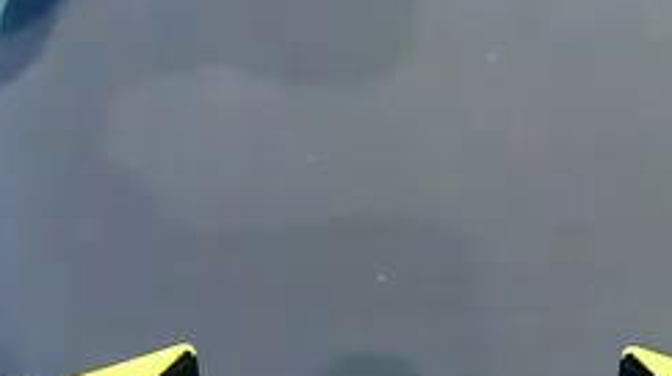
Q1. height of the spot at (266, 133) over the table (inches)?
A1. Its height is 0.0 inches.

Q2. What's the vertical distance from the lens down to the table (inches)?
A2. The camera is at 15.9 inches.

